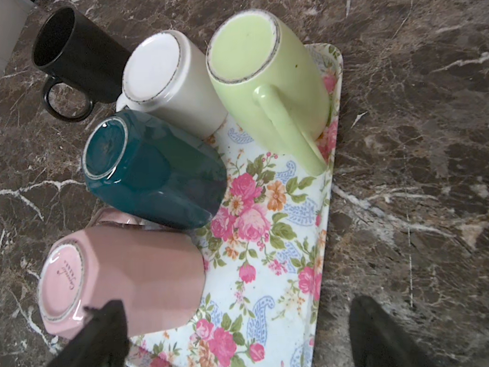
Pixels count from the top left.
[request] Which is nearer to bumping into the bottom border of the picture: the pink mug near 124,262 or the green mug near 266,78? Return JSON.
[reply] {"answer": "the pink mug"}
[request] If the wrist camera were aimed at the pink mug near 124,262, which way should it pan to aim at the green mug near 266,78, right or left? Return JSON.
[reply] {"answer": "right"}
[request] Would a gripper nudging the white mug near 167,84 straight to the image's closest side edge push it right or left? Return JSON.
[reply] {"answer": "left"}
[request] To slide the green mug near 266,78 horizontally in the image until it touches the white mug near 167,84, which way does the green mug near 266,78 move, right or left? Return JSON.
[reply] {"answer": "left"}
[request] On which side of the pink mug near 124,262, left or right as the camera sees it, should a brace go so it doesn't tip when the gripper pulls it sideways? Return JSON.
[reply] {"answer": "right"}
